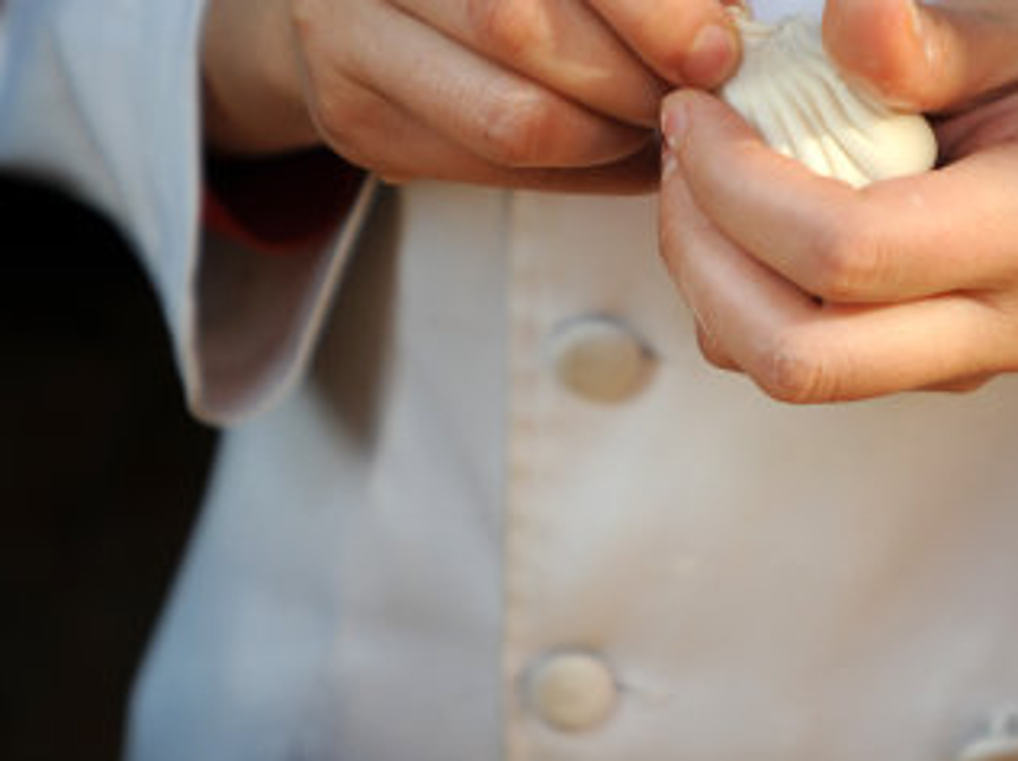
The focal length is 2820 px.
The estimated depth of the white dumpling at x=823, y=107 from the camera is 57 centimetres.
